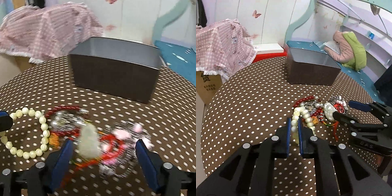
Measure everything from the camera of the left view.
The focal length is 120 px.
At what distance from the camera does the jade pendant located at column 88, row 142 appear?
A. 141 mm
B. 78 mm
A
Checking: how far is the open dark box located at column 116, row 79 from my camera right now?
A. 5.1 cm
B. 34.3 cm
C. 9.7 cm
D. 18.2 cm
D
